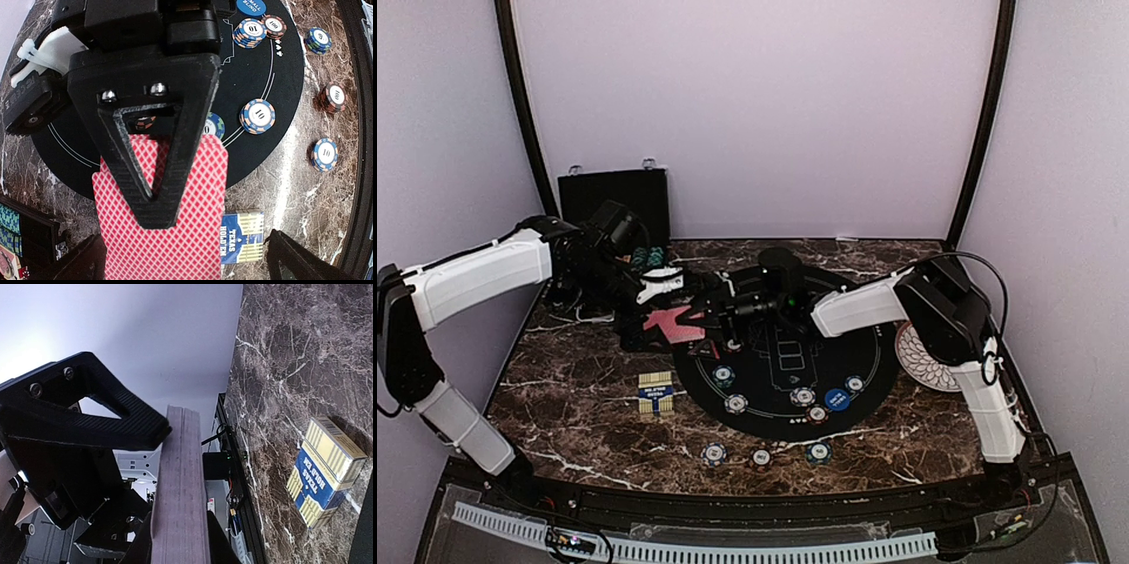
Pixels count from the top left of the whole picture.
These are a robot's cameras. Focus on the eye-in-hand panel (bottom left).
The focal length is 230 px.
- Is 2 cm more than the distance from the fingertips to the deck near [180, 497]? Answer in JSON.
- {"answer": false}
